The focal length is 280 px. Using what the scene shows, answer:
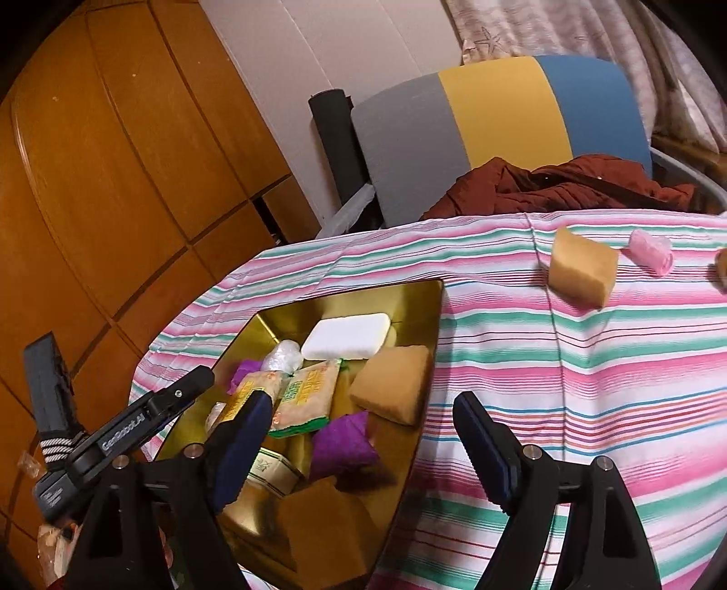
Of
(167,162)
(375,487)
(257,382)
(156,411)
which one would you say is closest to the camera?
(156,411)

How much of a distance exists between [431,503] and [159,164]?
1.10 meters

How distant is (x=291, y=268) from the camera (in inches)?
23.28

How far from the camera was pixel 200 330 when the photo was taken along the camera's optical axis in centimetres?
56.6

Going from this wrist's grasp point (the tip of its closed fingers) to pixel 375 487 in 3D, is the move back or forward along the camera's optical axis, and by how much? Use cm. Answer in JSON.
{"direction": "forward", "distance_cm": 5.1}

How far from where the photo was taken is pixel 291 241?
4.185ft

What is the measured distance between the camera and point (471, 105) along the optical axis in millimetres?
660

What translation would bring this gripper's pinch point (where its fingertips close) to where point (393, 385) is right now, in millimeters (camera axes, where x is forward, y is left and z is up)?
(77, -23, -14)

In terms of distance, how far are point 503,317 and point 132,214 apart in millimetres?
961

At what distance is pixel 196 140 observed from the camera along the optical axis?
0.78 m

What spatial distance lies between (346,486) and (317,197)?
144.8 cm

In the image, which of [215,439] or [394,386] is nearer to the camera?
[215,439]

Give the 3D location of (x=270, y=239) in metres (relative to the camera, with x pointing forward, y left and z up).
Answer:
(1.151, 0.400, 0.344)

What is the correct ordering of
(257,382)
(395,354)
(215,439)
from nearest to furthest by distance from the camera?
(215,439) < (395,354) < (257,382)

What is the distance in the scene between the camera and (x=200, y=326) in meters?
0.59

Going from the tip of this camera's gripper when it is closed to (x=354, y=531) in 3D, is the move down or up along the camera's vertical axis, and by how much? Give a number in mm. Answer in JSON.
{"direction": "down", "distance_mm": 68}

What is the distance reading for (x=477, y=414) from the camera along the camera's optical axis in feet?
0.30

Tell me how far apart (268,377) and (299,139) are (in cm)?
133.6

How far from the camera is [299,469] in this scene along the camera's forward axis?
0.21 meters

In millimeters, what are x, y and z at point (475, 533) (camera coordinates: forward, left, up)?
(121, -68, -130)

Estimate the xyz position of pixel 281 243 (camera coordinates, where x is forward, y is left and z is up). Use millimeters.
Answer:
(1187, 357, 335)

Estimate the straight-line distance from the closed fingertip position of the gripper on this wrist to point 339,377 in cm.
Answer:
15.6

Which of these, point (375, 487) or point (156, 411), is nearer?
point (156, 411)

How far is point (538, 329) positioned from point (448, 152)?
810 millimetres

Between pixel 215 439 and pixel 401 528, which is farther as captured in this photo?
pixel 401 528

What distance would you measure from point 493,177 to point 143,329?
0.99 metres

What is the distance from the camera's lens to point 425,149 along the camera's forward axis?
0.81 meters
